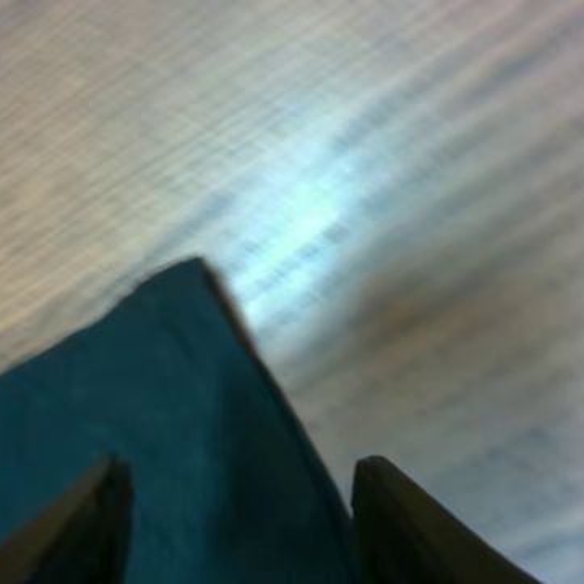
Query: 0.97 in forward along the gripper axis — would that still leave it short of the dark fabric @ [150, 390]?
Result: yes
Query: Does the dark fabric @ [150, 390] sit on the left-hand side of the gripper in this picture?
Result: yes
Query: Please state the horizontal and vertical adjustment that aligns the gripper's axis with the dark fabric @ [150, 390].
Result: 1.1 in to the left; 0.9 in down
